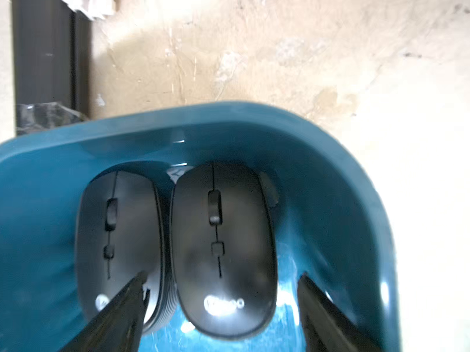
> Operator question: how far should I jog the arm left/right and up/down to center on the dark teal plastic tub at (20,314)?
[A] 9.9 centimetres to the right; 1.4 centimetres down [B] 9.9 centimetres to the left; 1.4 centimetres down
[B]
